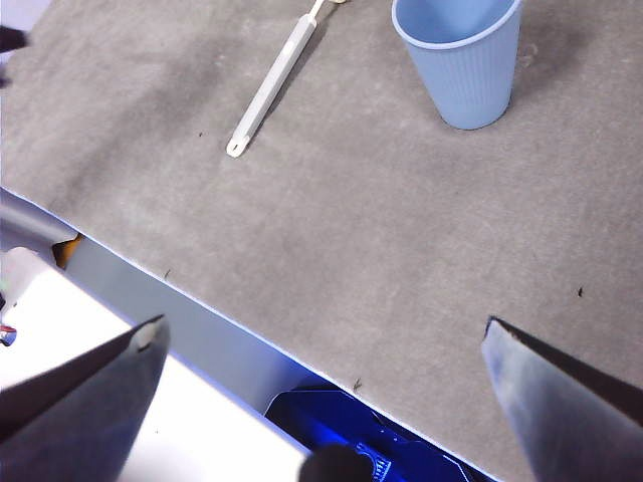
Operator: Fingertips to the brush handle, what's the distance?
Robot: My estimate: 36 cm.
Operator: Give the end-effector-frame move to the blue ribbed cup, all three parts.
Robot: 9 cm right, 8 cm up and 18 cm forward from the fingertips.
